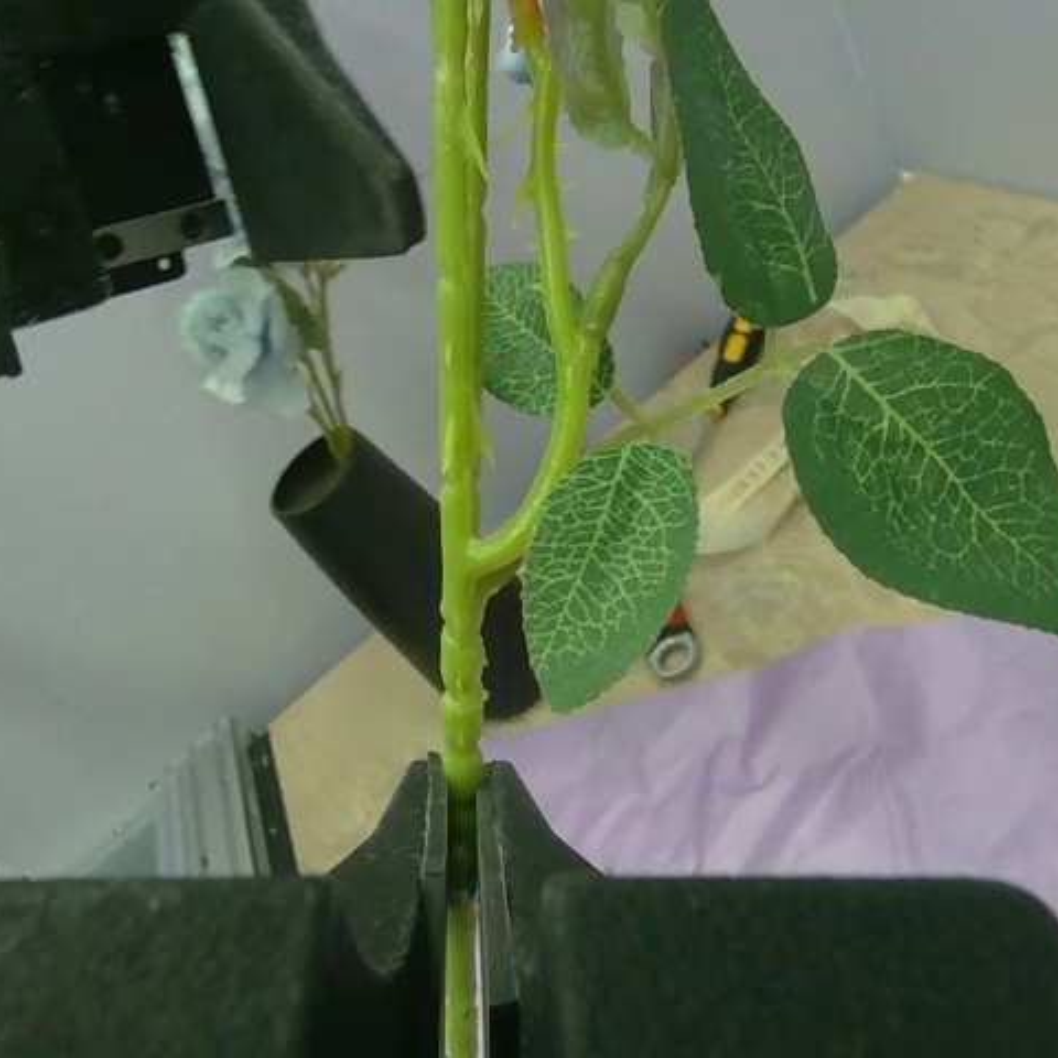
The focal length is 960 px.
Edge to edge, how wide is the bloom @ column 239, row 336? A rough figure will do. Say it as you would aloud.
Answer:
five centimetres
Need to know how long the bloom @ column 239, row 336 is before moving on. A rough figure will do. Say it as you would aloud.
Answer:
seven centimetres
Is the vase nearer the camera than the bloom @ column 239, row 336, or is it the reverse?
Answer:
the bloom
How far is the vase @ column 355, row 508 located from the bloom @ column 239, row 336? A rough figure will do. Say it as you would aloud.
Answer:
thirteen centimetres
